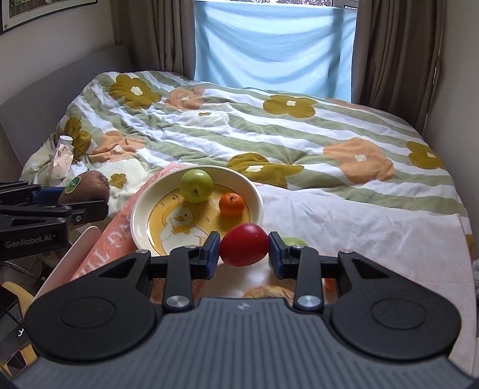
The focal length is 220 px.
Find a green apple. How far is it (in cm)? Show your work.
Pixel: (197, 182)
Edge pixels: (179, 186), (213, 186)
Size in the image = 213 − 179 = 34 px
Actual size ≈ 5.4 cm
Depth = focal length × actual size ÷ size in the image = 220 × 5.4 ÷ 34 = 34.9 cm
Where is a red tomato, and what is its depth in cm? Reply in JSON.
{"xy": [245, 245], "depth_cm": 12.9}
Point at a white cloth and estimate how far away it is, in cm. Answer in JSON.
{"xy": [424, 247], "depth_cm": 27.4}
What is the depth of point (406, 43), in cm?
83.7
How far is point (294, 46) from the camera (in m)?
1.253
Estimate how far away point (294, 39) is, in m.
1.219
